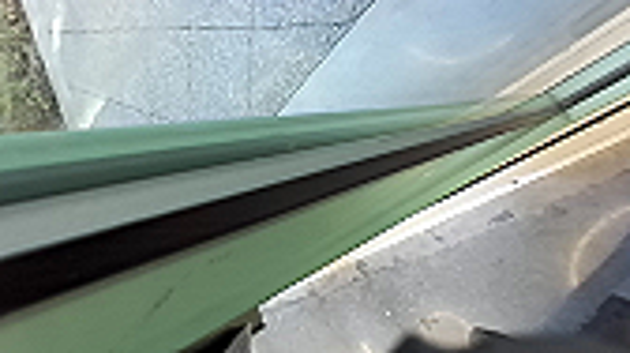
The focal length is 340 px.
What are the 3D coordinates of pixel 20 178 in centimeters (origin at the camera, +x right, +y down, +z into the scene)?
(-12.4, 0.1, 14.2)

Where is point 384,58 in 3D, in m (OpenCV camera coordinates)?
(0.209, -0.352, 1.005)

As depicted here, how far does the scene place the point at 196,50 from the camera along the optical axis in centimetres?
135.0

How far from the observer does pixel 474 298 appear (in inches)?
41.35

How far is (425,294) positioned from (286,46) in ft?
3.20

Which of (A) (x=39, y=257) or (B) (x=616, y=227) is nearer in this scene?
(A) (x=39, y=257)

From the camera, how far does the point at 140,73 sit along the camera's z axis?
1.57 m

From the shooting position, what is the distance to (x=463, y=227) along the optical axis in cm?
103.5

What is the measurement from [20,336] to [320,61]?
108.7 cm

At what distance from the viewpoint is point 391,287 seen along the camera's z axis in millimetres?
1267

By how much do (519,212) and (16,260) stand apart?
104.1 cm

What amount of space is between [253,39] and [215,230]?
3.842 ft

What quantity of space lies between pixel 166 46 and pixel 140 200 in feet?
4.93

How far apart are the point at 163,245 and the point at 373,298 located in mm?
1310

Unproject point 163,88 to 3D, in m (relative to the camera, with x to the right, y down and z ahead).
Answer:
(-0.681, -0.399, 1.528)

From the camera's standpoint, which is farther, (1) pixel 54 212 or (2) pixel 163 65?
(2) pixel 163 65

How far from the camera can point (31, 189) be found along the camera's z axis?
14.3cm

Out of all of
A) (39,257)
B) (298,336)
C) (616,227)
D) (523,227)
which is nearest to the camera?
(39,257)

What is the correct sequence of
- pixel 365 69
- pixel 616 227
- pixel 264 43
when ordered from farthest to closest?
pixel 264 43, pixel 365 69, pixel 616 227

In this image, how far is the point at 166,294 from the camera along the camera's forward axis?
0.18 m

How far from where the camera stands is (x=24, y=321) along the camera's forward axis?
0.12 m

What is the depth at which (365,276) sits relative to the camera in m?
1.35
